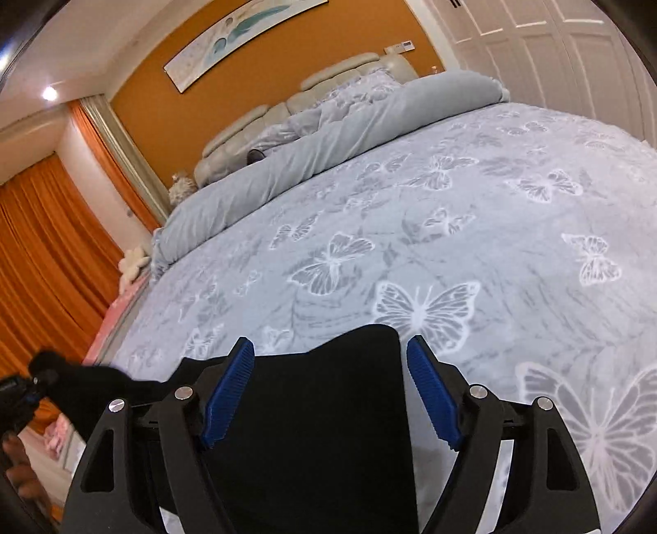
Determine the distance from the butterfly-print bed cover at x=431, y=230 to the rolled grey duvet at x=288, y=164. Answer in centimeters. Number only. 71.6
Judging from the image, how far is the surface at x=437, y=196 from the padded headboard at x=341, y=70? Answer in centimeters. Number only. 168.0
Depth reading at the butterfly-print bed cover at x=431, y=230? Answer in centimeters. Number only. 30.7
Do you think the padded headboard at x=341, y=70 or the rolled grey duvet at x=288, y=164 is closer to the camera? rolled grey duvet
